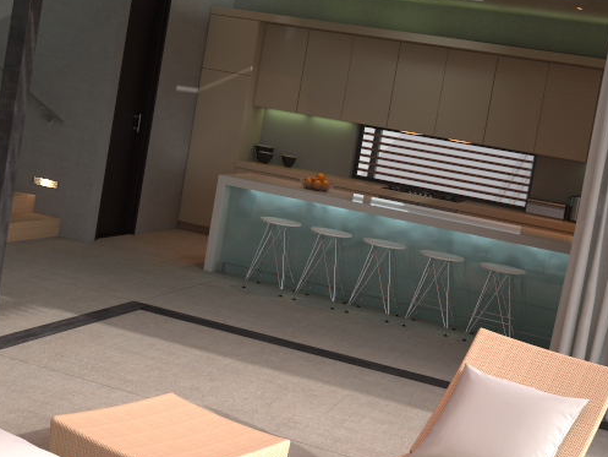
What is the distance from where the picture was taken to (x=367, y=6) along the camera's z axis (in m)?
12.1

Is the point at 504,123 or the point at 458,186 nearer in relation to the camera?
the point at 504,123

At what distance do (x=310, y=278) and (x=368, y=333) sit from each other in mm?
992

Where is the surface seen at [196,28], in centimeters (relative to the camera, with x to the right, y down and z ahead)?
(-119, -221, 1180)

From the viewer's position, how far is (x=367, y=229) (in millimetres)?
9679

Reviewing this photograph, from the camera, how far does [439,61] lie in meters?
11.5

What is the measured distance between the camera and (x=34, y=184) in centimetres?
1057

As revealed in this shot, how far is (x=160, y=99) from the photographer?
11.3 m

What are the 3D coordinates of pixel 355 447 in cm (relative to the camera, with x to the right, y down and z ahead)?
(26, 114, 579)

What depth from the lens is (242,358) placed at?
720cm

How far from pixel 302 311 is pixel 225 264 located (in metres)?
1.28

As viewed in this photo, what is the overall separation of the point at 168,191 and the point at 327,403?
588 cm

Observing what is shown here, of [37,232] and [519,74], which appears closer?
[37,232]

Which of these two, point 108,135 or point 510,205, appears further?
point 510,205

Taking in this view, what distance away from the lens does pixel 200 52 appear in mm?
12009

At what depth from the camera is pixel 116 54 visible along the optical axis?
404 inches

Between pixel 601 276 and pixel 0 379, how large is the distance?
389cm

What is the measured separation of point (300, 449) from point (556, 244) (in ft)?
13.4

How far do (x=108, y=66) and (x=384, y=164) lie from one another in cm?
358

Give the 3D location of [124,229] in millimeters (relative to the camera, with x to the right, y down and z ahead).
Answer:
(-1901, 12, 11373)

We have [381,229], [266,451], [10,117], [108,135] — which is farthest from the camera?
[108,135]

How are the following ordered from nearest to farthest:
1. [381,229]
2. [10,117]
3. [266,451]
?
[266,451], [10,117], [381,229]

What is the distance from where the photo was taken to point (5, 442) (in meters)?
3.73
